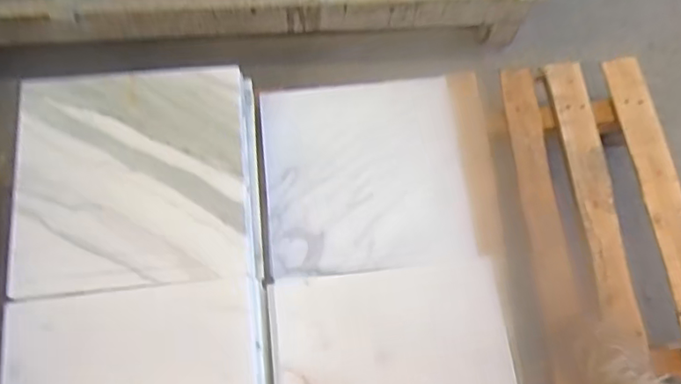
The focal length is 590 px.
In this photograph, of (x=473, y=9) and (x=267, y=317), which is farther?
(x=473, y=9)

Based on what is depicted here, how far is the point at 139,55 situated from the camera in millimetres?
1046

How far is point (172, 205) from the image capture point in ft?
2.506

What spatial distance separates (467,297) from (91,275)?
18.67 inches

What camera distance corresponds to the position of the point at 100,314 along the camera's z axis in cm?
72.1

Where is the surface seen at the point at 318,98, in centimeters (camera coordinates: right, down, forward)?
(-3.4, -14.1, 89.4)

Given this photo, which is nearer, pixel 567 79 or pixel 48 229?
pixel 48 229

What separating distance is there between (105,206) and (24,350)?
0.191 metres

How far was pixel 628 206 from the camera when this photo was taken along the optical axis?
0.974 metres

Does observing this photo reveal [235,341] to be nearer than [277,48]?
Yes

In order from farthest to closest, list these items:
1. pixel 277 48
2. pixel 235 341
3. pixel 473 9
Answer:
pixel 277 48, pixel 473 9, pixel 235 341

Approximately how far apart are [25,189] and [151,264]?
0.192 m

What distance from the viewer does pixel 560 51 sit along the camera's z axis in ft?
3.707

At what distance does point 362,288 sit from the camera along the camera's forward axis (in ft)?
2.568

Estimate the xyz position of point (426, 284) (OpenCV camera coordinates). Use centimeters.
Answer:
(11.3, 12.1, 78.2)

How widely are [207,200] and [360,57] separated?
486 millimetres

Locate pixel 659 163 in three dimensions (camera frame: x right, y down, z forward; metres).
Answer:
(0.500, -0.045, 0.931)

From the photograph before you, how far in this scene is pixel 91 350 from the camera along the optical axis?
0.708 meters

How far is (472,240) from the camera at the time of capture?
869mm

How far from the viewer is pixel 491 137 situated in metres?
0.919

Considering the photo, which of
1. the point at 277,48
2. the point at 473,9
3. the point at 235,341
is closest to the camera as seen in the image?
the point at 235,341

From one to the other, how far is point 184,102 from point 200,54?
11.03 inches

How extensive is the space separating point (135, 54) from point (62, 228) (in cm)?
41.6
